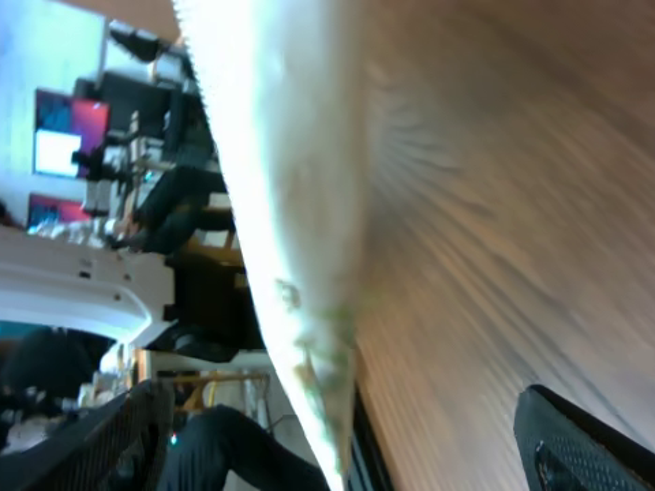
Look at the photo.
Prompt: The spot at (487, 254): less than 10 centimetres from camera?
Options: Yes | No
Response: No

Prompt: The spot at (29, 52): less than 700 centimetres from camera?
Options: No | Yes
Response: Yes

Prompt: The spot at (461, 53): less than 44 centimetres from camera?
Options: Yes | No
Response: Yes

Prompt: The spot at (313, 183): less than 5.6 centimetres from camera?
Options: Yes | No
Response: No

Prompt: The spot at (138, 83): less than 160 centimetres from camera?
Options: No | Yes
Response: No

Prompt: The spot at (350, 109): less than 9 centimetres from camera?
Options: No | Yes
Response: No

